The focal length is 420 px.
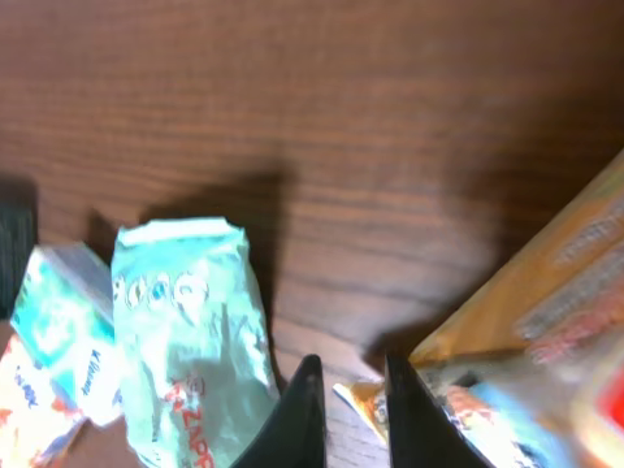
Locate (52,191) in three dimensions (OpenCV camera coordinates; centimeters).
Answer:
(-14.0, -2.3, 23.7)

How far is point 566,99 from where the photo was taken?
11.8 cm

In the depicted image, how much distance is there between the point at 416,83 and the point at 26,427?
24.6 centimetres

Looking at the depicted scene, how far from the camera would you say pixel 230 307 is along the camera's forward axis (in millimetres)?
144

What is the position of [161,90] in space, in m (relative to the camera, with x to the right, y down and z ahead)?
(-0.066, -0.064, 0.192)

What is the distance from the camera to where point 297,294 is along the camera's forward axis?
0.170 meters

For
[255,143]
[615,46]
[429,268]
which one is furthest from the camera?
[255,143]

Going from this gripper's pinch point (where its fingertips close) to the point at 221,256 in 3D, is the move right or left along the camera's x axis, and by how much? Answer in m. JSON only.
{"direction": "left", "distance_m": 0.036}

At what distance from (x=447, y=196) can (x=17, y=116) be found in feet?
0.789

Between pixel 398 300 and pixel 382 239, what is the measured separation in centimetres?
2.3

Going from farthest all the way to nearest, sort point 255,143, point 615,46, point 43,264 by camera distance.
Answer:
point 43,264 > point 255,143 > point 615,46

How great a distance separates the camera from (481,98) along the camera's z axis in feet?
0.425

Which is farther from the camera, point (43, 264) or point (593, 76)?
point (43, 264)

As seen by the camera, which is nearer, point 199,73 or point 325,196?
point 325,196

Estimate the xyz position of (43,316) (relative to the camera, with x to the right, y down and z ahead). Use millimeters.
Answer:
(-124, 38, 202)

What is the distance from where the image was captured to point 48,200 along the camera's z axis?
0.786 ft

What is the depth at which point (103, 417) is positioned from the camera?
0.192 m

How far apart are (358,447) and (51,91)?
0.230 m

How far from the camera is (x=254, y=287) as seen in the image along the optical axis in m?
0.160

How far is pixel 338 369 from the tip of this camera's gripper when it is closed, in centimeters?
7.3

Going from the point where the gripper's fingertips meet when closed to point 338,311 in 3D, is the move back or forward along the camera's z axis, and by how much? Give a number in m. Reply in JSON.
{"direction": "forward", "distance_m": 0.068}

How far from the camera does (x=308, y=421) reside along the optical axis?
6.3cm

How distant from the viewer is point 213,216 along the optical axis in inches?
7.32

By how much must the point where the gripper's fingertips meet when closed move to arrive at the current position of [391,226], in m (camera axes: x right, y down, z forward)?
(0.022, -0.037, 0.054)

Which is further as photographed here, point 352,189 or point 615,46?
point 352,189

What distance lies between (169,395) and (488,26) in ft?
0.529

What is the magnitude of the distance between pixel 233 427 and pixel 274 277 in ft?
0.188
